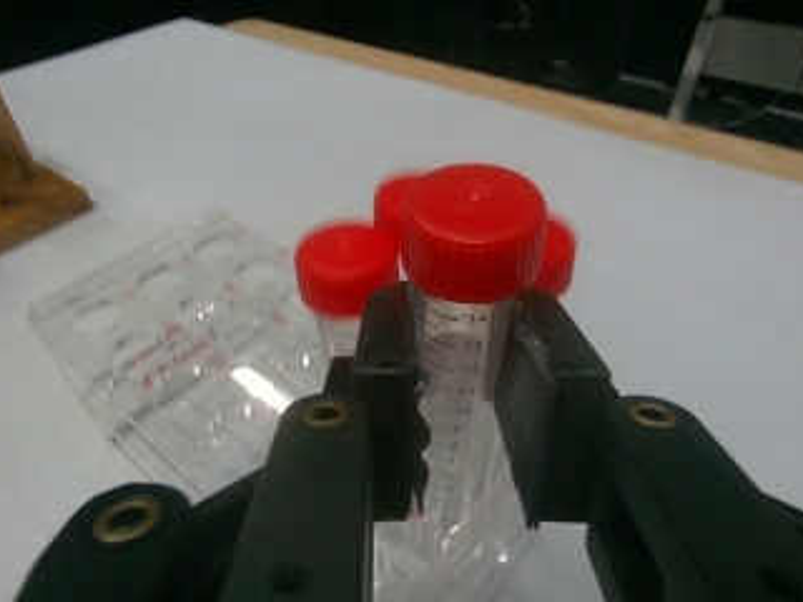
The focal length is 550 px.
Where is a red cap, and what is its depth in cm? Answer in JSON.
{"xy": [475, 211], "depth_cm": 7.6}
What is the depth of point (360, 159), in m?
0.395
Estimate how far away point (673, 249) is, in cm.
31.4
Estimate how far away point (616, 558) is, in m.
0.068
